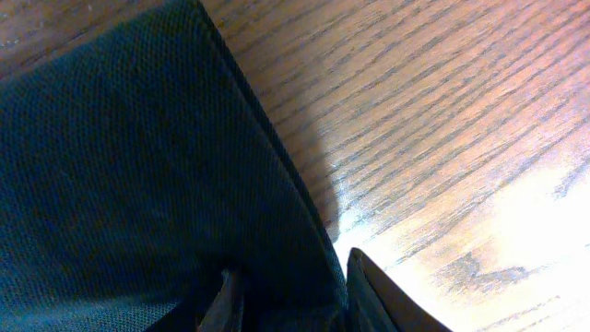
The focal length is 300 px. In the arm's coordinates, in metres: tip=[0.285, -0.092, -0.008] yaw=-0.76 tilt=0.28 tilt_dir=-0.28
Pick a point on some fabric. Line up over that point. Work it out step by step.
Fabric: at (154, 196)
Going straight down, the gripper lands at: (291, 273)
Offset right in the image ≈ -0.038 m
Offset up in the image ≈ 0.029 m
Image right, in the arm's axes = (cos(yaw), sin(yaw)) = (cos(-0.76), sin(-0.76)) = (0.725, -0.689)
Image up, in the arm's axes = (-sin(yaw), cos(yaw)) = (0.689, 0.725)
Move = offset right × image right + offset up × image up = -0.038 × (0.725, -0.689) + 0.029 × (0.689, 0.725) = (-0.008, 0.047) m
Target = tip + move = (0.285, -0.092) + (-0.008, 0.047) = (0.277, -0.045) m
Length of the move = √((-0.008)² + 0.047²) = 0.048 m
Lined up before the move (within 0.02 m)? 0.048 ≥ 0.02, so no
